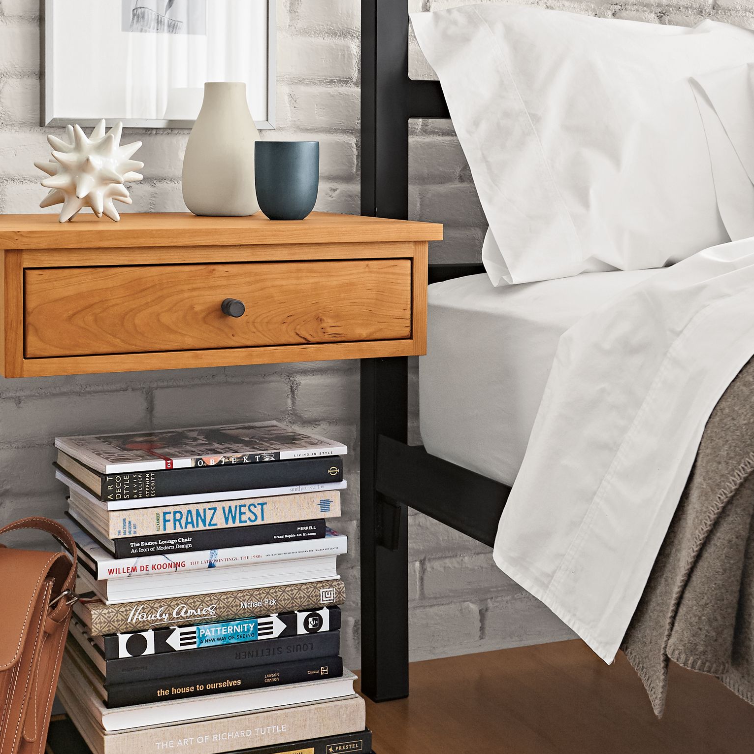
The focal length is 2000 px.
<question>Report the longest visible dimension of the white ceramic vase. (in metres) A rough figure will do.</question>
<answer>0.2 m</answer>
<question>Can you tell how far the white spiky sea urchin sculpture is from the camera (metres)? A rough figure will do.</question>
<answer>2.5 m</answer>
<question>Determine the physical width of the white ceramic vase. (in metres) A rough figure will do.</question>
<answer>0.1 m</answer>
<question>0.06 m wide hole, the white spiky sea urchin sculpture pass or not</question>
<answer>No</answer>
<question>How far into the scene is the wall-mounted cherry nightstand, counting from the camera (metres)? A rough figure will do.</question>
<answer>2.4 m</answer>
